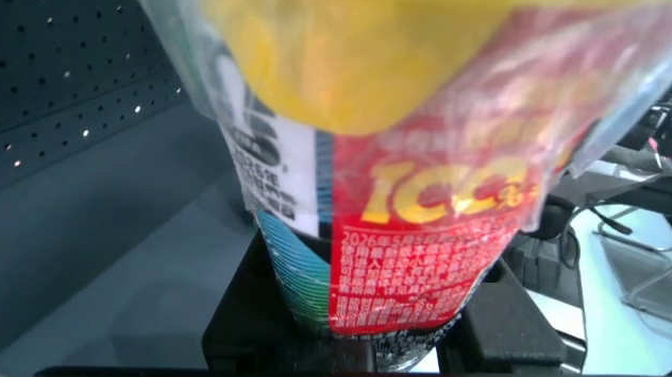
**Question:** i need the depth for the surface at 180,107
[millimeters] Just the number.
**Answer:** 504

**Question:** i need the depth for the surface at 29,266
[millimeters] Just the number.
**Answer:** 277

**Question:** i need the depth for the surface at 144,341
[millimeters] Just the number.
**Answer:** 260

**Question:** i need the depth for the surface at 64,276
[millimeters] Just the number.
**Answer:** 278

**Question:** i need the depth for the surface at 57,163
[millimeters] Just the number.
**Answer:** 377

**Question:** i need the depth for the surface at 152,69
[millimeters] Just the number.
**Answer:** 454

